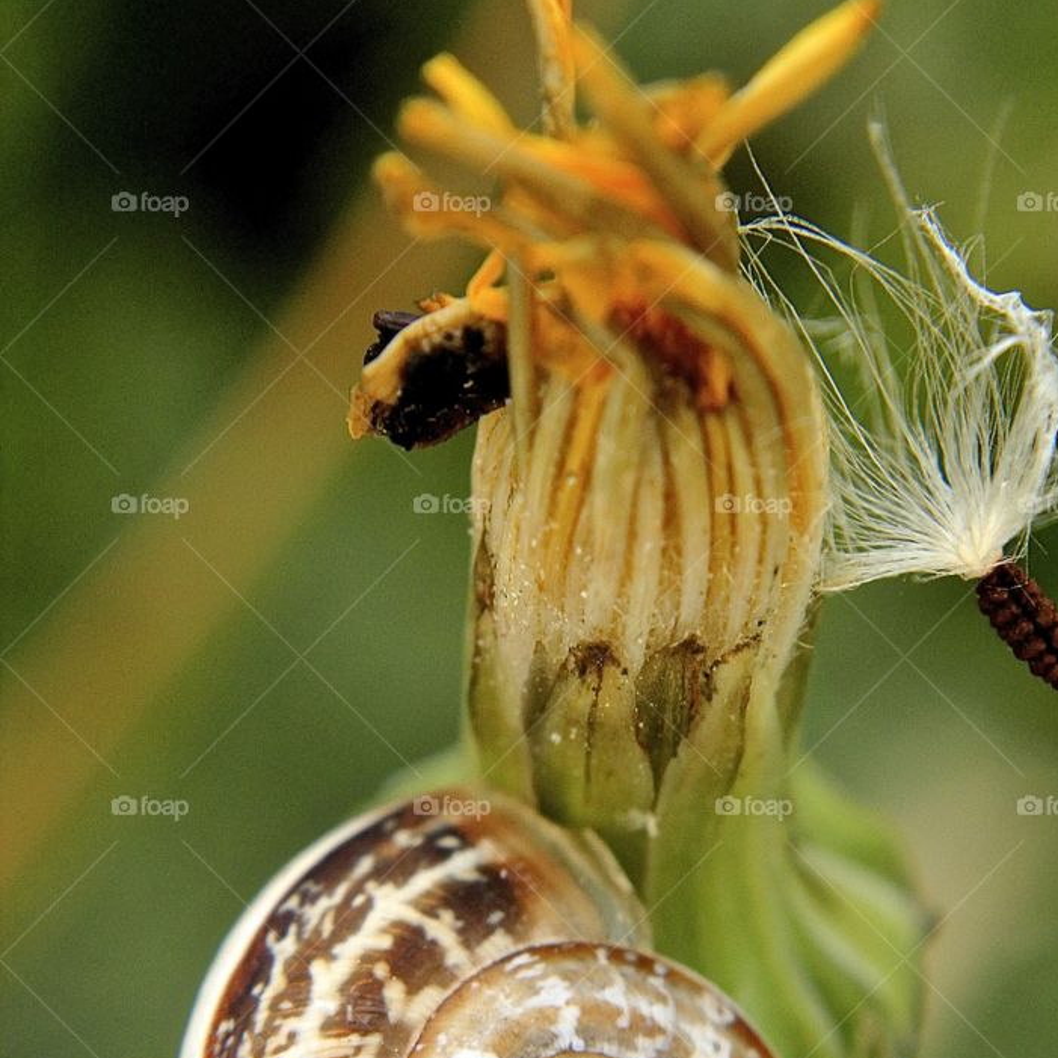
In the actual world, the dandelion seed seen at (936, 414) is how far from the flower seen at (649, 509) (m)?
0.01 m.
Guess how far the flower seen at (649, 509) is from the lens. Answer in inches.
2 in.
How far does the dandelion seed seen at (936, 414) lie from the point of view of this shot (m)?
0.05 m.
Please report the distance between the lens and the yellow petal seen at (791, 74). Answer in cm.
4 cm.
